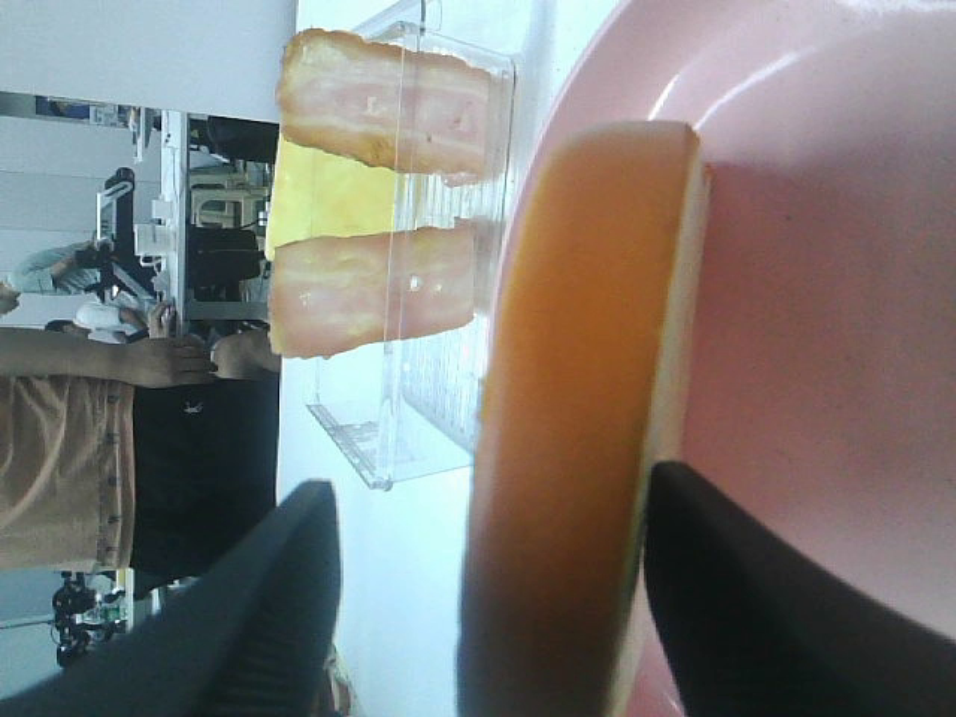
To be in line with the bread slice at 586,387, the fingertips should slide 0.014 meters to the right.
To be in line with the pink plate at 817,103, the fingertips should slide 0.076 meters to the right.
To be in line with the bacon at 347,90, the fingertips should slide 0.043 meters to the left.
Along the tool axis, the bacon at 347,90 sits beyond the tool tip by 0.181 meters.
